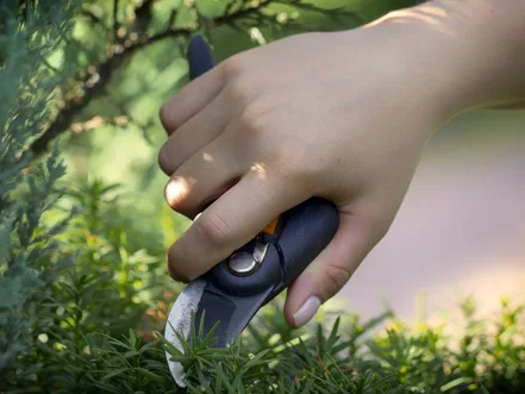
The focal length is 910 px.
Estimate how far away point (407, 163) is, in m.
0.40
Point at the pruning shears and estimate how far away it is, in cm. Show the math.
Location: (247, 262)
Opposite edges: (185, 386), (206, 43)
Apparent size = √((206 - 185)² + (386 - 43)²) = 344 px
Physical size ≈ 14.5 cm
Depth = focal length × physical size / apparent size = 910 × 14.5 / 344 = 38.4 cm
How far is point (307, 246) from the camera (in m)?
0.39
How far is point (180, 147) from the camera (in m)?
0.42
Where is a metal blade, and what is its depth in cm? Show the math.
Location: (182, 324)
Opposite edges: (173, 379), (194, 280)
Apparent size = √((194 - 173)² + (379 - 280)²) = 101 px
Physical size ≈ 4.2 cm
Depth = focal length × physical size / apparent size = 910 × 4.2 / 101 = 37.8 cm
